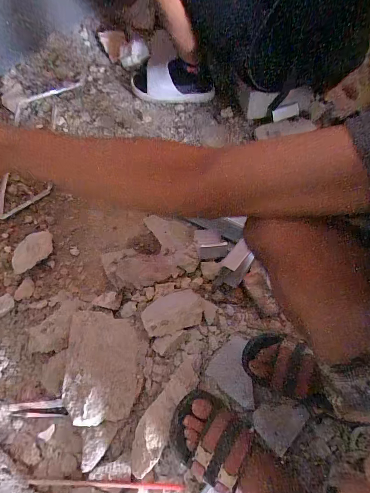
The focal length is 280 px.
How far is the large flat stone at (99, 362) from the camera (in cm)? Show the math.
Edge pixels: (97, 311), (97, 425)
Actual size ≈ 21.7 cm
Apparent size = 425 - 311 = 114 px
Distance from the camera = focal length · actual size / apparent size = 280 · 21.7 / 114 = 53.3 cm
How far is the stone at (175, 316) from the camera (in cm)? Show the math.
Edge pixels: (142, 323), (202, 302)
Actual size ≈ 13.1 cm
Apparent size = √((202 - 142)² + (323 - 302)²) = 64 px
Distance from the camera = focal length · actual size / apparent size = 280 · 13.1 / 64 = 57.3 cm
